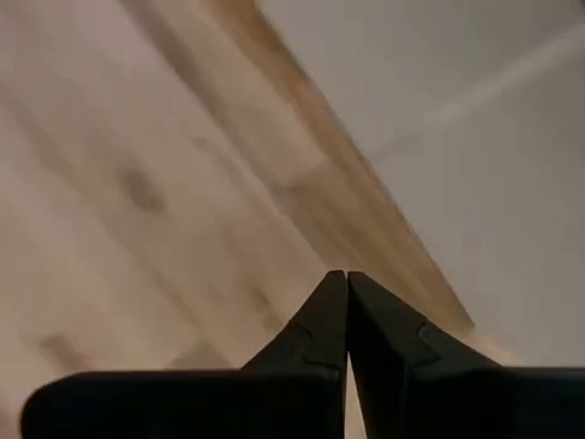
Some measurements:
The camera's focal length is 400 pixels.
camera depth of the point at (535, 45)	272 mm
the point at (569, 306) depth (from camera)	279 mm
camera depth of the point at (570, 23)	272 mm
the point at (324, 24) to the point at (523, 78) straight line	145 mm
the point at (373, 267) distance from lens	274 mm
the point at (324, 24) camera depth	270 mm
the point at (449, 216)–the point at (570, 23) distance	163 mm
